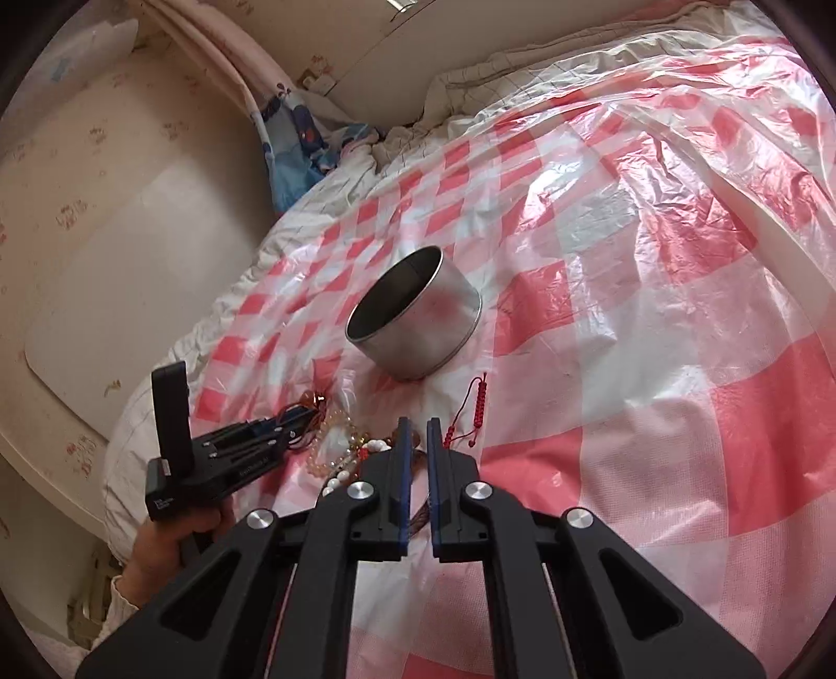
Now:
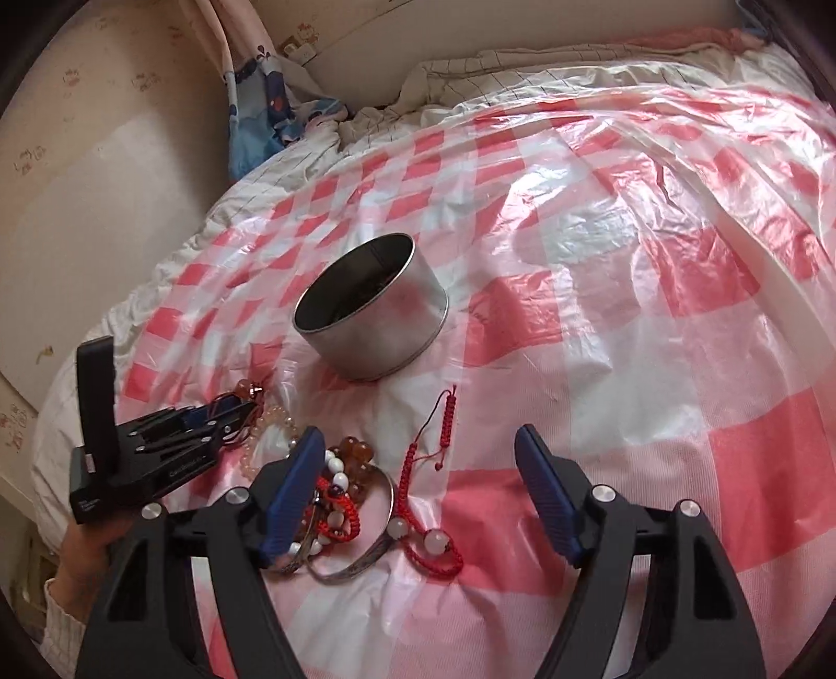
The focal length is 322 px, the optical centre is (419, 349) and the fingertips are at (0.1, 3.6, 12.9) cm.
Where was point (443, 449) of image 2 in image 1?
[476, 429]
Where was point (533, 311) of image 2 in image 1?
[548, 299]
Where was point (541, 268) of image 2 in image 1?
[556, 259]
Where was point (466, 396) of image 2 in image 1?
[496, 381]
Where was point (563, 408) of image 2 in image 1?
[575, 382]
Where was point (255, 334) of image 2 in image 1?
[316, 351]
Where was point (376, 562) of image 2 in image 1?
[419, 532]
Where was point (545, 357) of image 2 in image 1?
[558, 338]
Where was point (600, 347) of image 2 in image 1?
[606, 323]
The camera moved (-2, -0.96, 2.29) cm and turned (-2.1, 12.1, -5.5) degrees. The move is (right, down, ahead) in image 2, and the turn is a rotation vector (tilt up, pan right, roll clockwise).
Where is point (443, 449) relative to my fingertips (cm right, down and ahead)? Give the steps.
Same point in image 1: (476, 429)
Lens distortion: small
With the camera's turn undone = (476, 429) rotated by (2.1, -12.1, 5.5) degrees = (400, 417)
Parallax in x = 400 − 443 = -43 px
Pixels from centre = 400 − 419 = -19 px
Depth = (focal length × move right − pixels from centre × move ahead) ÷ parallax = (322 × (-2) − (-19) × 2.29) ÷ (-43) = (-644 − (-43.51)) ÷ (-43) = -600.49 ÷ (-43) = 14.0 cm
Right of the camera ≈ 1.1 cm
Down from the camera ≈ 4.5 cm
Offset = (right, down, depth) − fingertips = (1.1, 4.5, 14.0) − (0.1, 3.6, 12.9) = (1.0, 0.9, 1.1) cm
Between the fingers? maybe
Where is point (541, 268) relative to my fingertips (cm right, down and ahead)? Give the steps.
Same point in image 1: (556, 259)
Lens distortion: too large to triangulate
Estimated depth ≈ 17.5 cm
Right of the camera ≈ 7.1 cm
Down from the camera ≈ -4.8 cm
Offset = (right, down, depth) − fingertips = (7.1, -4.8, 17.5) − (0.1, 3.6, 12.9) = (7.0, -8.4, 4.6) cm
Between the fingers? no
